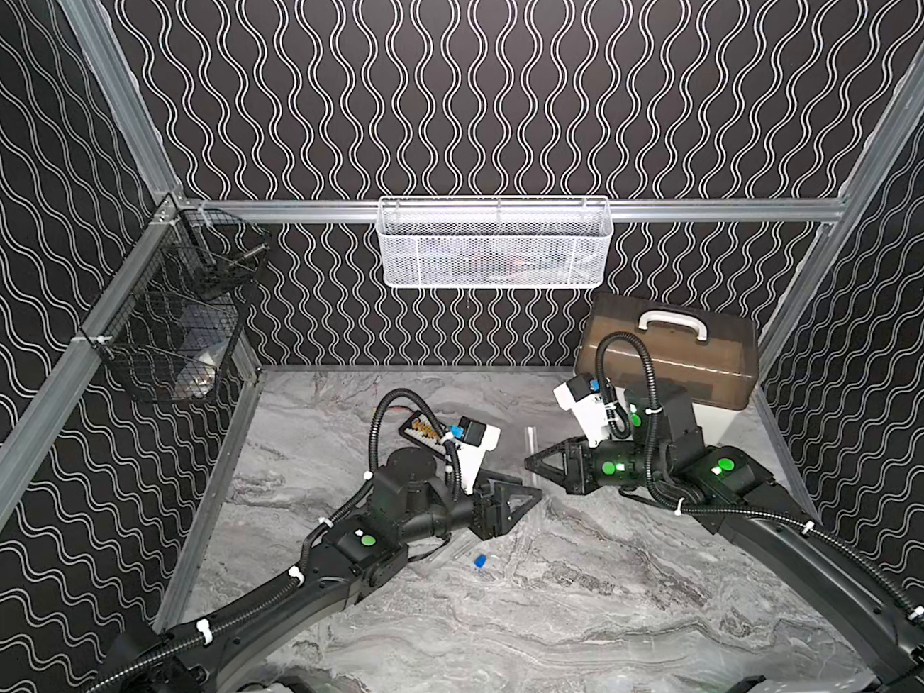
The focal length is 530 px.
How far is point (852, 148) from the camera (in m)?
0.883
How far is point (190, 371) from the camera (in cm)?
83.7
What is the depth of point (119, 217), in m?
0.825
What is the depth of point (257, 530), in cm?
97.9
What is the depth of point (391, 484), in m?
0.570
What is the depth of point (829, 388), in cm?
100.8
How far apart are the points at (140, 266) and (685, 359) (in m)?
0.915
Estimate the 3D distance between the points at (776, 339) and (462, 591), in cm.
87.3
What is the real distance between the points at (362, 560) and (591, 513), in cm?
54.7
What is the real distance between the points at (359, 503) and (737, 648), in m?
0.654
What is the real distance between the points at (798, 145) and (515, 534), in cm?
81.9
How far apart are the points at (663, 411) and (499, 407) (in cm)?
62.4
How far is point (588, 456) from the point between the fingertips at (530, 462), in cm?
10.2
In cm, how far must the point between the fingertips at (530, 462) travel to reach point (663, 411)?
22.4
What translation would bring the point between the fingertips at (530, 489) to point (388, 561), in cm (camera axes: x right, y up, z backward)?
-17.3, -6.3, 14.2
